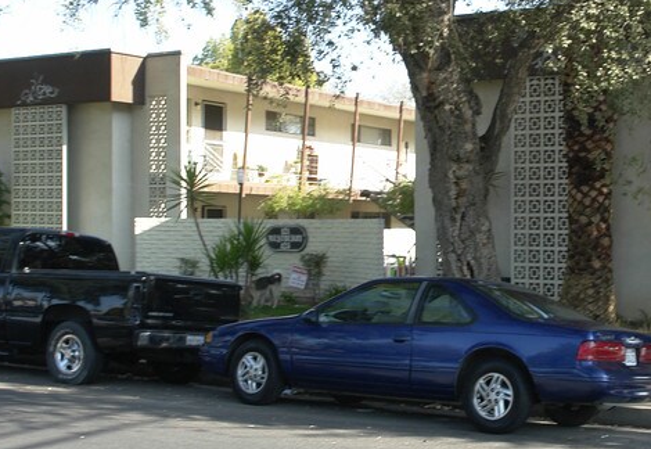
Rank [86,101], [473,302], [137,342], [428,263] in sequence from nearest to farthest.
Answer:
[473,302]
[137,342]
[428,263]
[86,101]

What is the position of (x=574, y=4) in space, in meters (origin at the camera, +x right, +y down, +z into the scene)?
(3.09, -2.73, 15.37)

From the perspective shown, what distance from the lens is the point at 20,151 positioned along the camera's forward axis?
107ft

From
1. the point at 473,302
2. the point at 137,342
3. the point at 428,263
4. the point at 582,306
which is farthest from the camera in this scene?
the point at 428,263

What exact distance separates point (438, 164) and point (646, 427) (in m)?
5.47

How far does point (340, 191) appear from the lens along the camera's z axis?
36265 mm

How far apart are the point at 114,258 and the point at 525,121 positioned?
27.2ft

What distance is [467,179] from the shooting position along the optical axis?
16738 millimetres

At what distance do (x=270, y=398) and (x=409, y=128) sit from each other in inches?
1260

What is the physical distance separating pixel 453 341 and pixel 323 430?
4.73 feet

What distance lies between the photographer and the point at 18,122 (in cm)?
3264

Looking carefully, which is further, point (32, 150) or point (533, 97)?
point (32, 150)

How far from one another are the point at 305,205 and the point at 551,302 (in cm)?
2014

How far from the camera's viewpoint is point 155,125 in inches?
1253

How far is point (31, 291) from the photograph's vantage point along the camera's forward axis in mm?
15370

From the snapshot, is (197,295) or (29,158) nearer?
(197,295)

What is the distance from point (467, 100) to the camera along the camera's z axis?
16.7m

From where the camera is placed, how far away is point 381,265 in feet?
76.0

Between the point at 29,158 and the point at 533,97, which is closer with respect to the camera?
the point at 533,97

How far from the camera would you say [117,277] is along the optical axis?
14.7 meters

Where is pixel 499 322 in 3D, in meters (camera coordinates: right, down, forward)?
(1.61, 0.90, 11.65)

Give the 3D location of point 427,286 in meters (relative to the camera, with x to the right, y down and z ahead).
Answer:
(1.00, 0.60, 12.35)

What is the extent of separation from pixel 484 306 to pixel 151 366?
19.2 ft
